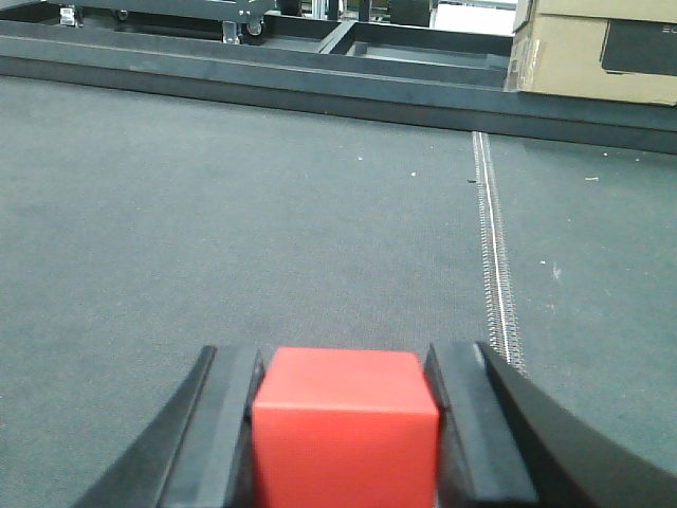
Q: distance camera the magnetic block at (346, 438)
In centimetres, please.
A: 9.0 centimeters
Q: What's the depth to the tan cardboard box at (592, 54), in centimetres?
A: 82.2 centimeters
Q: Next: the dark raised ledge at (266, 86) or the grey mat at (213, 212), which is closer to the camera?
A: The grey mat
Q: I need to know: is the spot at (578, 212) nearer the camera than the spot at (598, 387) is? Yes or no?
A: No
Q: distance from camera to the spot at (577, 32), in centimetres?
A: 81.5 centimeters
